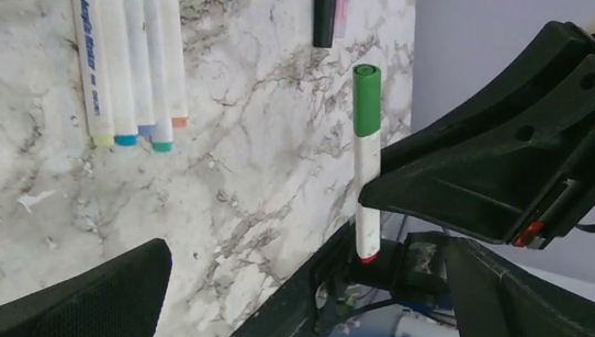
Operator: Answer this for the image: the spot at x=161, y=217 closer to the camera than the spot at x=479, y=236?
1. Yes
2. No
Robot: 2
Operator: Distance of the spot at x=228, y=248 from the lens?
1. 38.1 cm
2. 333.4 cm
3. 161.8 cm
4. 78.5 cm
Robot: 1
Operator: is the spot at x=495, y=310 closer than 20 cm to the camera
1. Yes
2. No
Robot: 1
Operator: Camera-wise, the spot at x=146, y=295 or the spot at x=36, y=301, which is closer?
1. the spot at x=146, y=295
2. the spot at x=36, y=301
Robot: 2
